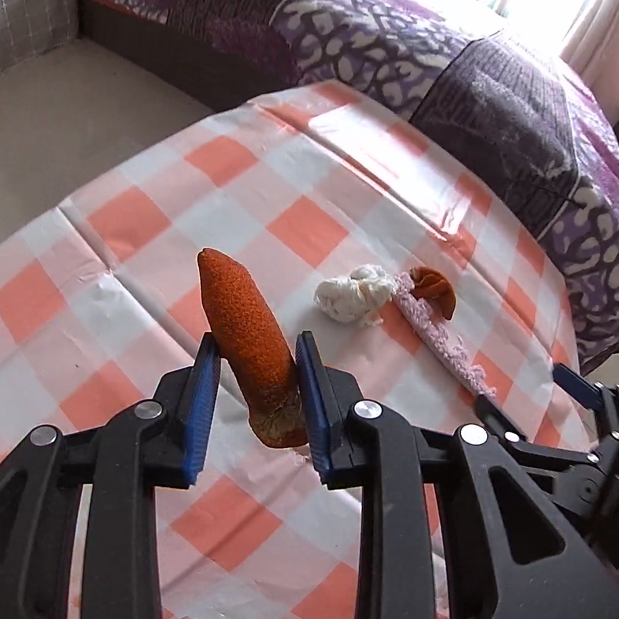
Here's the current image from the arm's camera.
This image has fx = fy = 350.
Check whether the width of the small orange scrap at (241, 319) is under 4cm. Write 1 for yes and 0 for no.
1
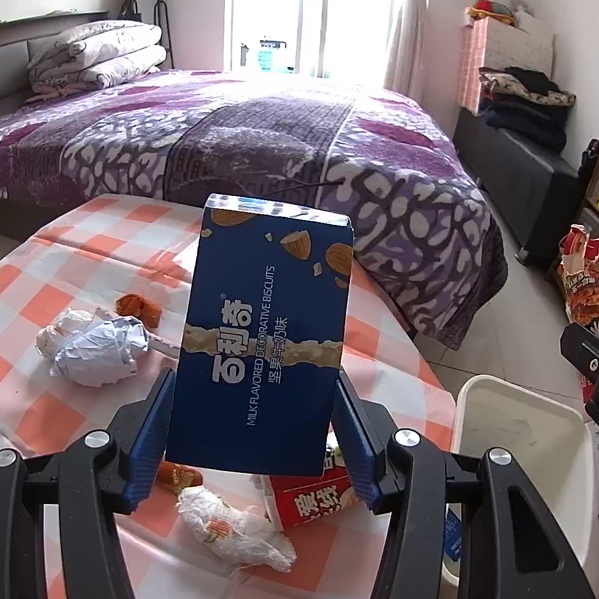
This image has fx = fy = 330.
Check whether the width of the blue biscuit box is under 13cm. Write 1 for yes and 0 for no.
1
